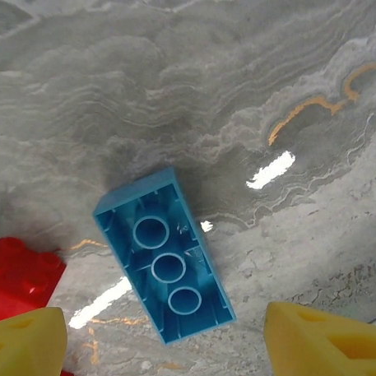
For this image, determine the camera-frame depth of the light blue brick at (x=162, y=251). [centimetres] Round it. 12 centimetres.
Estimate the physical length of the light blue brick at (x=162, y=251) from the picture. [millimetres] 66 millimetres end to end.
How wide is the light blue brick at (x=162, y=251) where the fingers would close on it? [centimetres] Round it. It measures about 3 centimetres.
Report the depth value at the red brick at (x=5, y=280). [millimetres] Looks like 120 millimetres.
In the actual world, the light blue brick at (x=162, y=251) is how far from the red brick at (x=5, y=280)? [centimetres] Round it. About 6 centimetres apart.
